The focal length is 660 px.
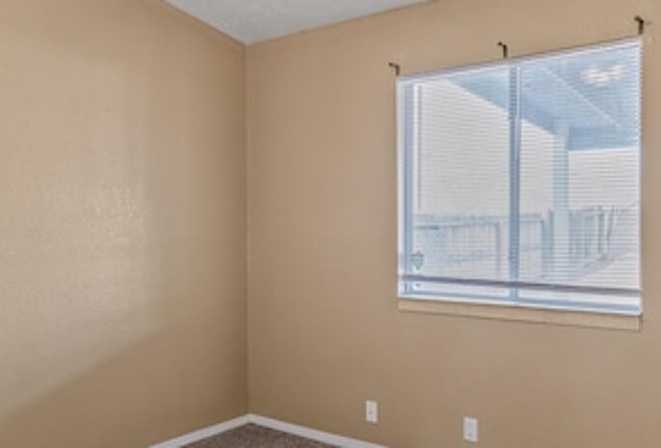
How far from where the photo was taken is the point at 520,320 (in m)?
3.36

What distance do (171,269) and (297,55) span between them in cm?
158

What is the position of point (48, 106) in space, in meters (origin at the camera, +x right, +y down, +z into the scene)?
(-1.47, -0.61, 3.39)

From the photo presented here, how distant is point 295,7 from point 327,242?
1.42m

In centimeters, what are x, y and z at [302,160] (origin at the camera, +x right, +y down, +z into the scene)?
(-19, -40, 425)

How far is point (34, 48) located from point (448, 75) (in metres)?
2.19

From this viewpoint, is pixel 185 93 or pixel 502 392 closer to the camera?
pixel 502 392

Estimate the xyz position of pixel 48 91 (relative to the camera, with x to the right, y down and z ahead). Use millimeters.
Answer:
(-1468, -688, 3397)

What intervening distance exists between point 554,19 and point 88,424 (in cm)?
322

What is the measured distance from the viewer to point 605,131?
3.15m

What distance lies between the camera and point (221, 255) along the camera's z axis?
14.3 feet

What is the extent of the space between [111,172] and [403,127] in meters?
1.69

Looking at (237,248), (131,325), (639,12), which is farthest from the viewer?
(237,248)

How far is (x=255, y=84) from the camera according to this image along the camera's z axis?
4501mm

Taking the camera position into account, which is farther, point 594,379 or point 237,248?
point 237,248

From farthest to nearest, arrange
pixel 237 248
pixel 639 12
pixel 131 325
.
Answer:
1. pixel 237 248
2. pixel 131 325
3. pixel 639 12

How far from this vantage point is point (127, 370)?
3.76 meters

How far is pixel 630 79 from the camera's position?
3085 millimetres

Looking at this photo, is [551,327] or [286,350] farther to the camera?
[286,350]

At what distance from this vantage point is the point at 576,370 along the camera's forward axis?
318 centimetres

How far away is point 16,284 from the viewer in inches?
128

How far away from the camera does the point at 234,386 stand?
4.45 metres

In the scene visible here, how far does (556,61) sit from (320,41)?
4.93 feet
